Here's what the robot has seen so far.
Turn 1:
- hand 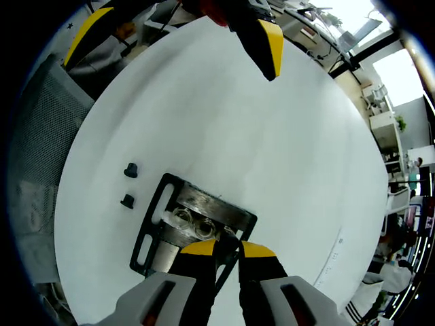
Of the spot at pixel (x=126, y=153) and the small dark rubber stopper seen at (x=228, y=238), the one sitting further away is the spot at pixel (x=126, y=153).
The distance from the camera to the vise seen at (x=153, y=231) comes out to 15.6 cm.
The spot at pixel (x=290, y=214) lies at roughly 21.3 cm from the camera.
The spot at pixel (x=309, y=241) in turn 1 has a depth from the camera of 22.1 cm.
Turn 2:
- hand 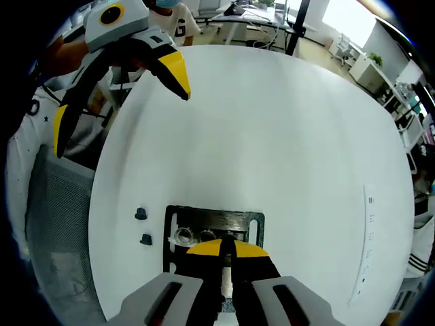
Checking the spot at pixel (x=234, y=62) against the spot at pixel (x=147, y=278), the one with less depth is the spot at pixel (x=147, y=278).
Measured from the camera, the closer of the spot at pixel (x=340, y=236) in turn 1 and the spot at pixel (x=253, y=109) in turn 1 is the spot at pixel (x=253, y=109) in turn 1.
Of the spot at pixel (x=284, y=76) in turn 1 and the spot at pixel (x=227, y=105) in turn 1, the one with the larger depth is the spot at pixel (x=284, y=76) in turn 1.
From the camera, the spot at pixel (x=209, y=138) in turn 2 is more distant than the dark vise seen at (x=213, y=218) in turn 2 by 7.9 cm.
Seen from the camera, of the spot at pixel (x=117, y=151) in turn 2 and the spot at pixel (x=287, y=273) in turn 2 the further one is the spot at pixel (x=117, y=151) in turn 2.
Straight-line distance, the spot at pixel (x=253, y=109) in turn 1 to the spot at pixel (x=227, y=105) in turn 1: 4.4 cm.
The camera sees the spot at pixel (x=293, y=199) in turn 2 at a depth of 20.2 cm.
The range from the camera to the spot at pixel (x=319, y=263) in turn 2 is 16.7 cm.
